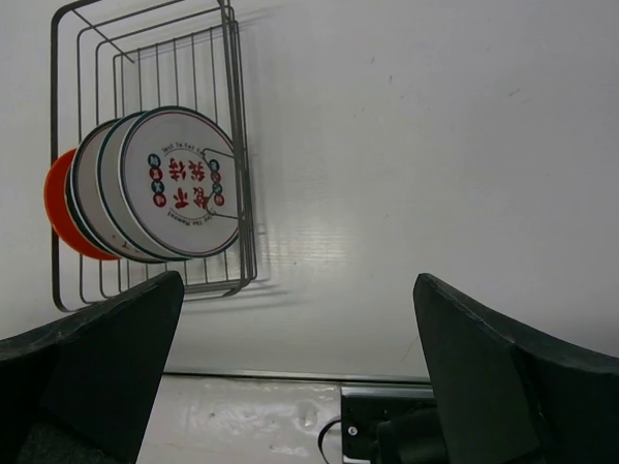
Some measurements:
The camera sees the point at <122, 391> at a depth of 10.5 centimetres.
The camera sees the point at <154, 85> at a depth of 60.5 centimetres.
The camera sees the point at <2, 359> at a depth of 7.1 centimetres.
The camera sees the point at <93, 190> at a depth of 43.0 centimetres.
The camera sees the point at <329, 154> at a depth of 52.3 centimetres.
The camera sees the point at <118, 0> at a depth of 64.0 centimetres.
